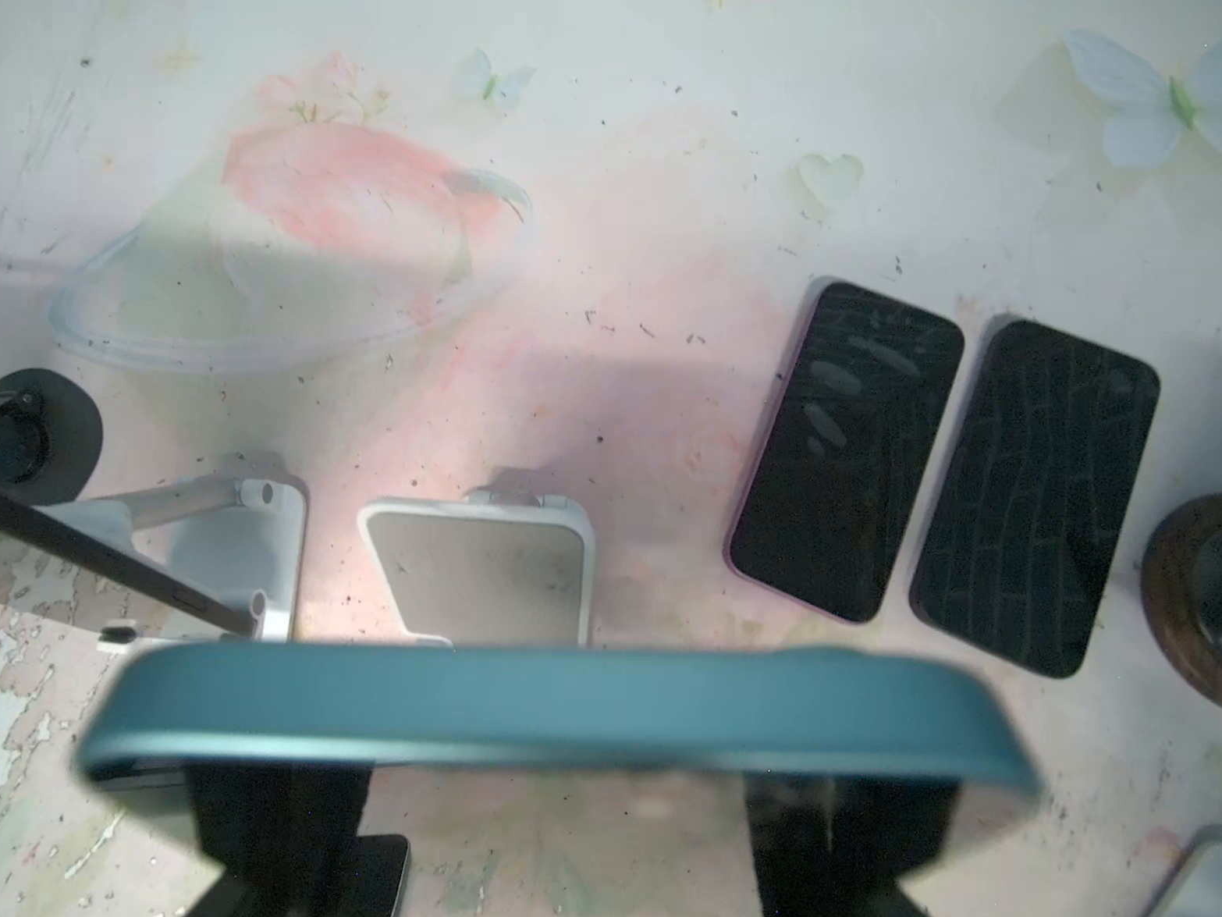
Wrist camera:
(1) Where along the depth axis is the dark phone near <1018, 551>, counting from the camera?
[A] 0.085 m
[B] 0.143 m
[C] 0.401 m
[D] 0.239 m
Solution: [D] 0.239 m
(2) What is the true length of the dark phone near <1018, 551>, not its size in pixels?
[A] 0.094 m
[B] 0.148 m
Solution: [B] 0.148 m
